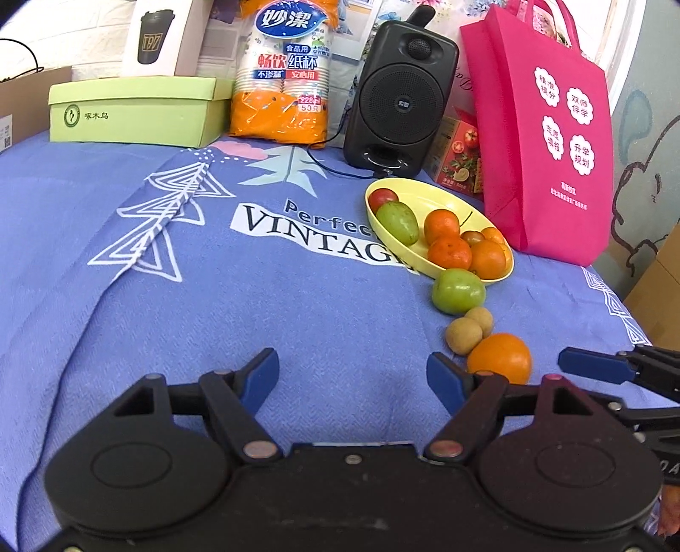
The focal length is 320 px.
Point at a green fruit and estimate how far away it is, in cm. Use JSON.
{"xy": [395, 215], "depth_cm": 28.7}
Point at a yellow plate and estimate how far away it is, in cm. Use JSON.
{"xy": [423, 198], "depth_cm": 40.2}
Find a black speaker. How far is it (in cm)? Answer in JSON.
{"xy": [409, 69], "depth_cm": 35.3}
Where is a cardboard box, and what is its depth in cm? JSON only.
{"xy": [185, 112], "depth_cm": 31.1}
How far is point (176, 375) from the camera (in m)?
0.133
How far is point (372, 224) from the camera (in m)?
0.300
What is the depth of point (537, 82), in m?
0.365
